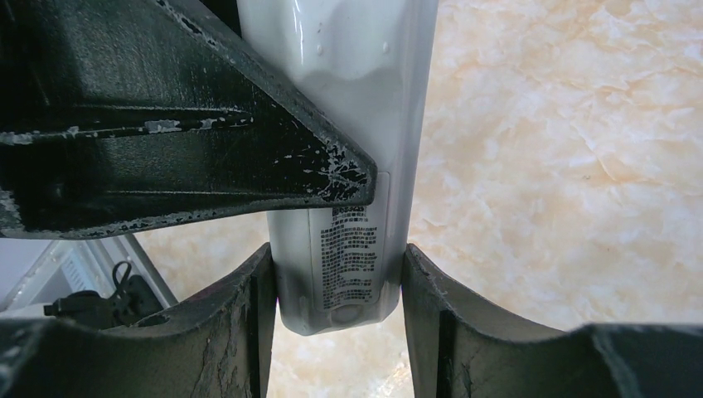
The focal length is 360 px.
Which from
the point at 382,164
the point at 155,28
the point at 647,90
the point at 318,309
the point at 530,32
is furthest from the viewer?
the point at 530,32

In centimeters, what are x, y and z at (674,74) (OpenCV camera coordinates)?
(32.0, -12.6, 35.2)

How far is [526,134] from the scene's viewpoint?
1.275 feet

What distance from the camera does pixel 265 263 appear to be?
119 millimetres

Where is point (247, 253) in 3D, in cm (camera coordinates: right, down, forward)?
(-14.1, 7.0, 48.4)

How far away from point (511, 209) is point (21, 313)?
51.6 centimetres

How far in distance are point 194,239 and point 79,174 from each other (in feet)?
1.58

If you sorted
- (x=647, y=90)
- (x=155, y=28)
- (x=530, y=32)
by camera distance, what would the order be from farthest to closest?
(x=530, y=32) → (x=647, y=90) → (x=155, y=28)

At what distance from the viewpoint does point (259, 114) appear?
7.7 cm

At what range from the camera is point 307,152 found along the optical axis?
8.4 cm

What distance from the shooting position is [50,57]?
69 millimetres

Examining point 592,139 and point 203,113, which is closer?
point 203,113

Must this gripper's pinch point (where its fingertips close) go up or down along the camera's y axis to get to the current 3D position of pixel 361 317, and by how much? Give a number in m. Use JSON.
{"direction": "down", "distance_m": 0.024}

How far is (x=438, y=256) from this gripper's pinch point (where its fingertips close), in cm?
26.3

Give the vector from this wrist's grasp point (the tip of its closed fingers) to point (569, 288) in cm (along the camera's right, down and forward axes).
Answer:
(21.1, 6.2, 18.8)

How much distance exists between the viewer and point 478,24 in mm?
445

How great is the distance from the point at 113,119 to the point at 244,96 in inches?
1.07

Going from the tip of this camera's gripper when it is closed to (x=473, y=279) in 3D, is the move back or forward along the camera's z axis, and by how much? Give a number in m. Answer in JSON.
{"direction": "forward", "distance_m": 0.221}

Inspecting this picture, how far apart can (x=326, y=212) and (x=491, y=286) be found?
0.31 meters

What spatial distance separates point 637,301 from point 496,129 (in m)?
0.21

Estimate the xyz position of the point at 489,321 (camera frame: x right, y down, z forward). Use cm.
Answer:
(2.9, 2.5, 7.4)

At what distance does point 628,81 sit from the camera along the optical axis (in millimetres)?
365

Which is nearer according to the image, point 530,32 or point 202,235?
point 530,32

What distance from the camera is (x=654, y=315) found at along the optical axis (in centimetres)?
30.8

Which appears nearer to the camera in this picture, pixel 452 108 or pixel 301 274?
pixel 301 274

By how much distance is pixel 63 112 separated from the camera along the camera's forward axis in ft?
0.24

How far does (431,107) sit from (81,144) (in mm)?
409
